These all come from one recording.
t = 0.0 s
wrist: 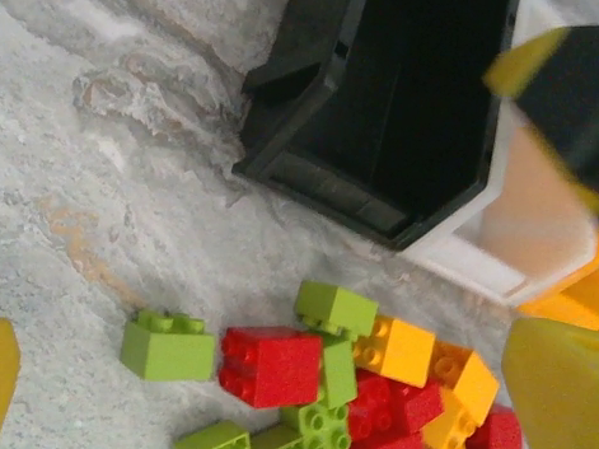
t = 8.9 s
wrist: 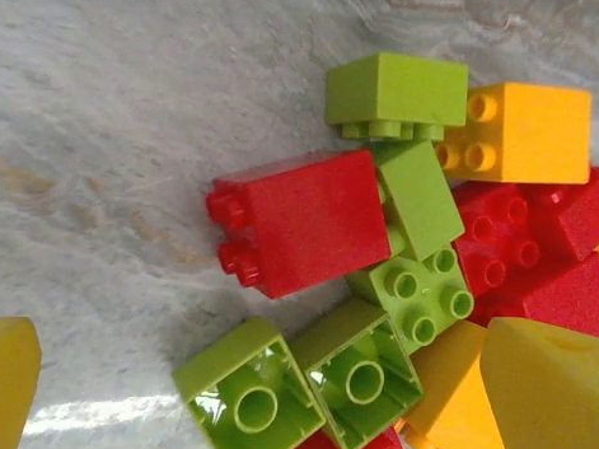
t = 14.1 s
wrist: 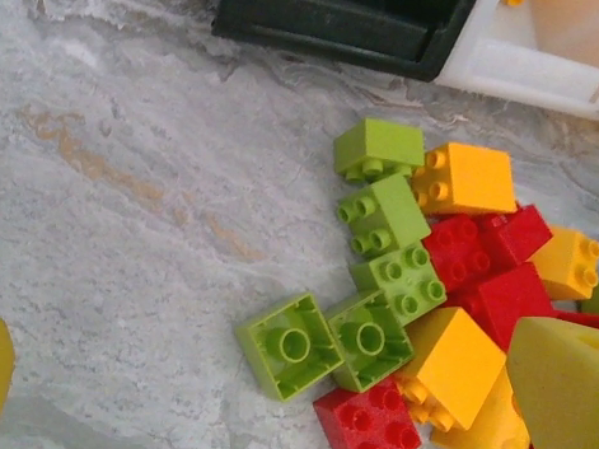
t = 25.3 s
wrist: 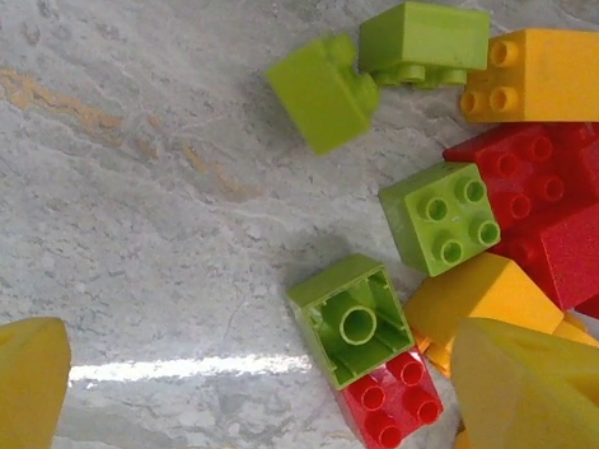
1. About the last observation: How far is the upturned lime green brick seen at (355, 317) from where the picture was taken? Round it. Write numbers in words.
seventeen centimetres
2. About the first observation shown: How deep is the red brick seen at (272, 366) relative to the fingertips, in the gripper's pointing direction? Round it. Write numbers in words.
ten centimetres
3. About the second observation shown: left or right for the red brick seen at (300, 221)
right
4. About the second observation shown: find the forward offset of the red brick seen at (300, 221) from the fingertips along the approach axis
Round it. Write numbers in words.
four centimetres
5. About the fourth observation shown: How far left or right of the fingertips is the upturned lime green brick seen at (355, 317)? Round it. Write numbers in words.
three centimetres to the right
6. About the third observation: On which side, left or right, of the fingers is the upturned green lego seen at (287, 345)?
right
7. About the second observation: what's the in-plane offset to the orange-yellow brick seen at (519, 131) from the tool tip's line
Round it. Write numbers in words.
eight centimetres to the right and one centimetre up
